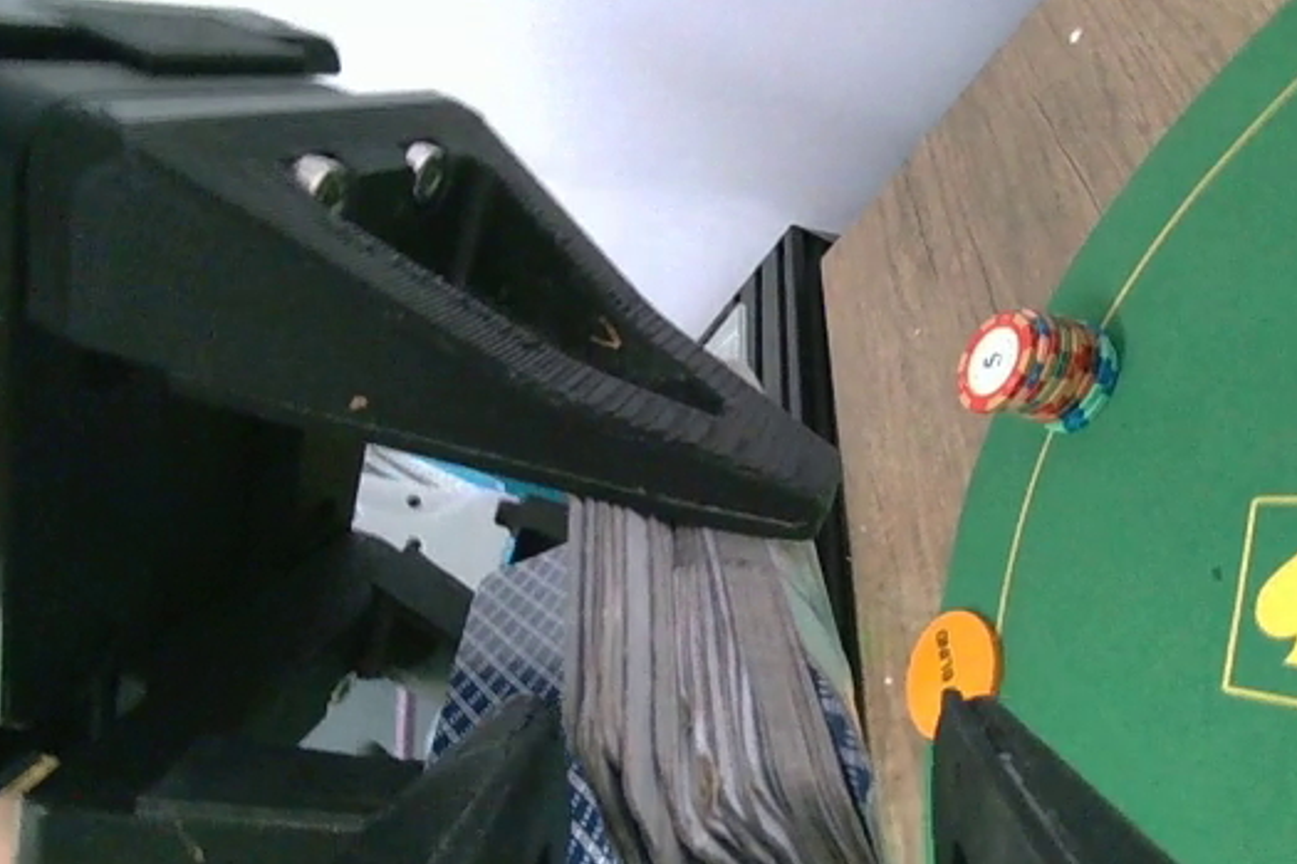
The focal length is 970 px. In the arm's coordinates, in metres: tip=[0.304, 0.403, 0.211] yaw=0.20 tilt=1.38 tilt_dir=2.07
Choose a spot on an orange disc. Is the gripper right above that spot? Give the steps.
Orange disc: at (959, 649)
Spot straight below the gripper: (753, 752)
Gap right in the picture ≈ -0.151 m, after correcting for the viewing angle (in raw pixels, the point is right of the landing spot)
Gap up in the picture ≈ 0.146 m
Picture right, in the arm's axes = (cos(yaw), sin(yaw)) = (cos(0.20), sin(0.20)) = (0.980, 0.199)
Picture up, in the arm's axes = (-sin(yaw), cos(yaw)) = (-0.199, 0.980)
Move = gap right * picture right + gap up * picture up = -0.151 * (0.980, 0.199) + 0.146 * (-0.199, 0.980) = (-0.177, 0.113) m
Goal = tip + move = (0.304, 0.403) + (-0.177, 0.113) = (0.127, 0.516) m
Distance to move = sqrt((-0.177)^2 + 0.113^2) = 0.210 m
Lined up (within 0.02 m)? 0.210 >= 0.02, so no
